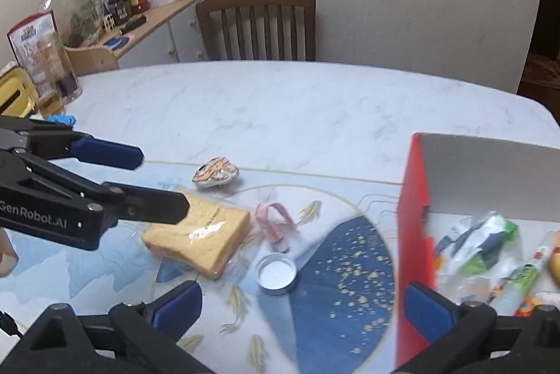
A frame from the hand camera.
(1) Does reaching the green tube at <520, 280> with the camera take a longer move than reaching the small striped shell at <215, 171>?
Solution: no
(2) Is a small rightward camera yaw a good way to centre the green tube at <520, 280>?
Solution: yes
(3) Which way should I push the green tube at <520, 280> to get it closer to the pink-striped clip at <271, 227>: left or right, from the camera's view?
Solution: left
